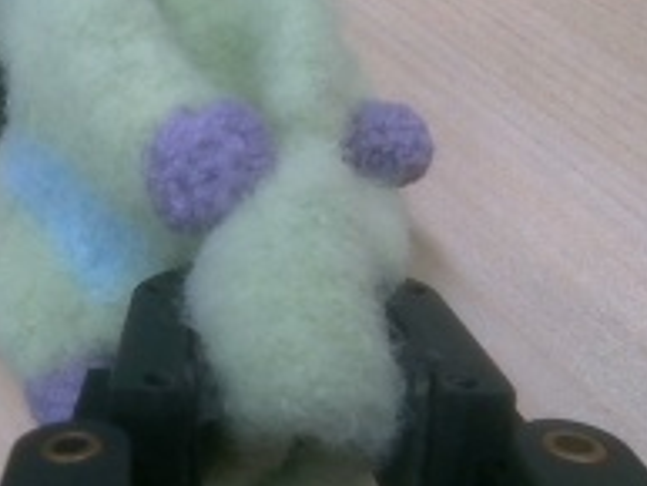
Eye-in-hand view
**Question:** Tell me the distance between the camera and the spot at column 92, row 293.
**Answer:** approx. 91 mm

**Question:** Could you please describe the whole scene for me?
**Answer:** A fuzzy pale green soft object with purple round parts and a blue stripe is seen up close, with part of it between the black jaws of a gripper. Behind it is a light surface with a wood-like grain. The image is slightly blurry.

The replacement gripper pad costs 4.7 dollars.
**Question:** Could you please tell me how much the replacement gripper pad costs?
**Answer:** The replacement gripper pad costs 4.7 dollars.

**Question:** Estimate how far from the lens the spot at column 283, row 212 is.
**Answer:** approx. 82 mm

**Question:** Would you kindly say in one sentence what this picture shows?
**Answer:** The picture shows a close-up of a fuzzy pale green toy with purple bumps between two black gripper jaws, over a pale wood-grain surface.

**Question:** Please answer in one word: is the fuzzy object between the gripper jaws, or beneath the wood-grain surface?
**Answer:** Between

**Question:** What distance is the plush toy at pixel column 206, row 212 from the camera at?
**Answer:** approx. 84 mm

